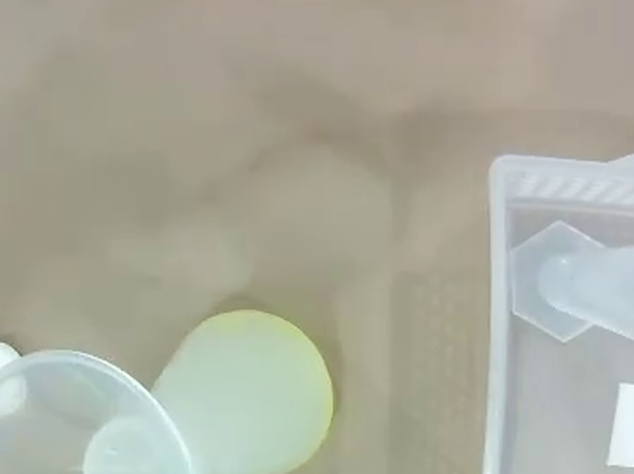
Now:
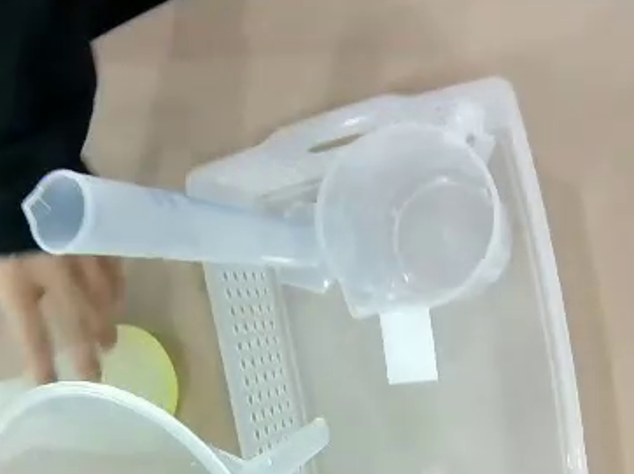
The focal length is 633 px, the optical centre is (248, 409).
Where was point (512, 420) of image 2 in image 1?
out of view
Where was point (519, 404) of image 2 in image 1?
out of view
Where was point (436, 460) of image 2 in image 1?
out of view
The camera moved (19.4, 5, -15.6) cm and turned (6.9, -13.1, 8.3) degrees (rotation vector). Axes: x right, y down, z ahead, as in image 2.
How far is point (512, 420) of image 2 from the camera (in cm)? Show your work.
Match in image 1: out of view, so can't triangulate
Estimated depth: about 39.9 cm
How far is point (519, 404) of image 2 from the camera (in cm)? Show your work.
Match in image 1: out of view, so can't triangulate
Estimated depth: about 39.5 cm
